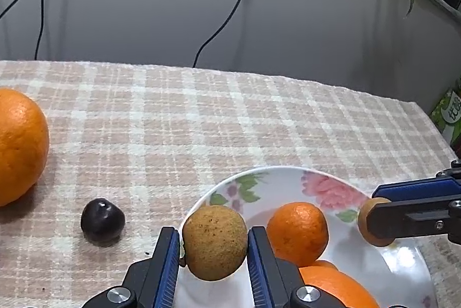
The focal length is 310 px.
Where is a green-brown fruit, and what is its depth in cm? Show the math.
Pixel: (214, 231)
Opposite edges: (214, 205), (214, 280)
Size in the image = 280 − 205 = 75 px
Actual size ≈ 2.9 cm
Distance from the camera = focal length × actual size ÷ size in the image = 310 × 2.9 ÷ 75 = 12.0 cm
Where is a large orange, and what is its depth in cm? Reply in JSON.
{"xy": [0, 136], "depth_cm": 13.7}
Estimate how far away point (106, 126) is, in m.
0.24
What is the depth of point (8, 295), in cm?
13.0
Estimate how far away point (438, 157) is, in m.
0.35
